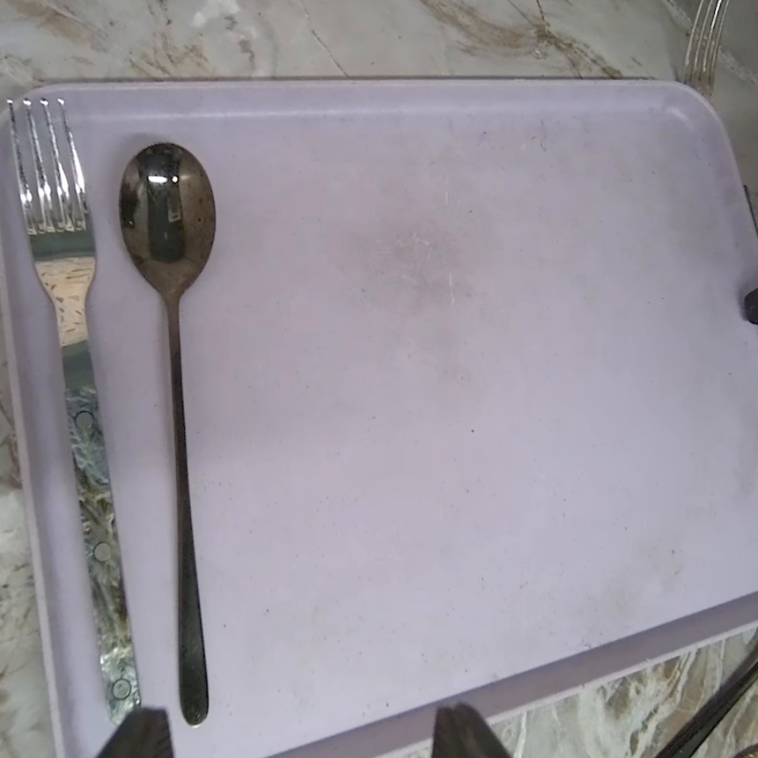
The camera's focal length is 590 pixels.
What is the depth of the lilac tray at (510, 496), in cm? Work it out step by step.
Real span ≈ 26.9 cm
Edge pixels: (390, 81), (508, 712)
Apparent span = √((508 − 390)² + (712 − 81)²) = 642 px
Depth = focal length × real span / apparent span = 590 × 26.9 / 642 = 24.7 cm
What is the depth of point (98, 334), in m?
0.230
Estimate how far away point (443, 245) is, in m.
0.278
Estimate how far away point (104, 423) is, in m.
0.226
